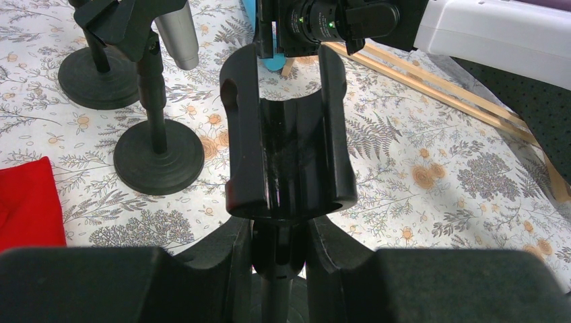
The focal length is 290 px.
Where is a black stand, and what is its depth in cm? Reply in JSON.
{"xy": [95, 74], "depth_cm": 39.4}
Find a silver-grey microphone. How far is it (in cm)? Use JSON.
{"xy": [175, 25], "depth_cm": 24.4}
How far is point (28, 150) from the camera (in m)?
0.34
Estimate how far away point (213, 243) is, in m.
0.09
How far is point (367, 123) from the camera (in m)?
0.52
